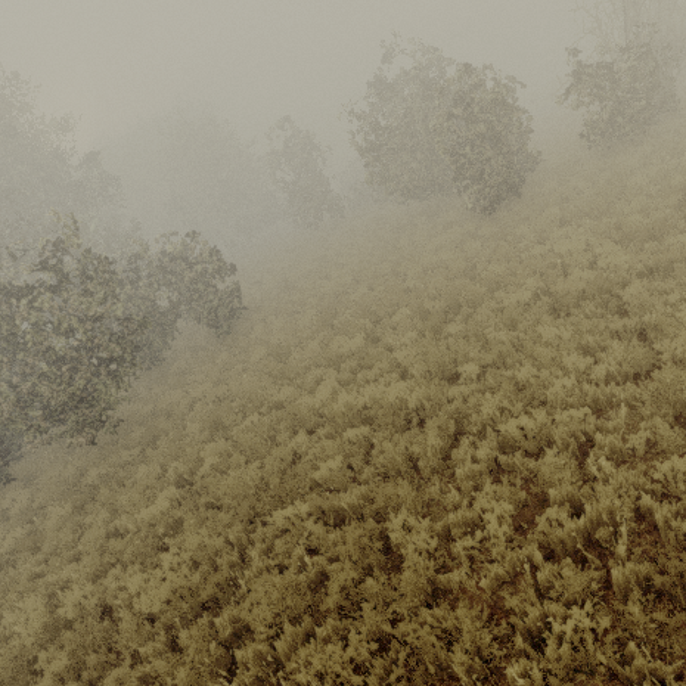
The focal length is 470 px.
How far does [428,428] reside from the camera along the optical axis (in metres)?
6.76

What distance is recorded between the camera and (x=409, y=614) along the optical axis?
4.83 m

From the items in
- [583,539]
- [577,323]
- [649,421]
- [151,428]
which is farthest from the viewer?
[151,428]

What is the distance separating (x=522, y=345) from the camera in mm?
8568

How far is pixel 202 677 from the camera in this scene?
509 centimetres

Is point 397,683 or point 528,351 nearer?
point 397,683

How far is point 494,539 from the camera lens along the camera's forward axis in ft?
15.9

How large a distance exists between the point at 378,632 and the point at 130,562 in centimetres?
517

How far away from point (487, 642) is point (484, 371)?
5.15m

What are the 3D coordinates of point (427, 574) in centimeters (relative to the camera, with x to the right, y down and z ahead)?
(92, 251, 501)

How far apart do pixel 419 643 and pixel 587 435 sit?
340cm

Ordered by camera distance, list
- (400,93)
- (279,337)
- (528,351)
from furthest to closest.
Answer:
(400,93) → (279,337) → (528,351)

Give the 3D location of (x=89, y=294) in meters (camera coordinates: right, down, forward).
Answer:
(-6.15, -1.18, 12.02)

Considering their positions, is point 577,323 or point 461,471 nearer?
point 461,471

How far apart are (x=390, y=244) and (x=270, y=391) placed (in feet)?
37.1

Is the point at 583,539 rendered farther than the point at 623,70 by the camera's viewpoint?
No

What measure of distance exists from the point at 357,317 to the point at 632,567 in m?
9.25

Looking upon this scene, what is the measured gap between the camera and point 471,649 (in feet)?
13.4

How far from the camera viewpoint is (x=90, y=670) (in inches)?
236

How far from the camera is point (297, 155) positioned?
31.3 m

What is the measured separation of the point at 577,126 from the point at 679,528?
2774cm

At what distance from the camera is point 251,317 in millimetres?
18402
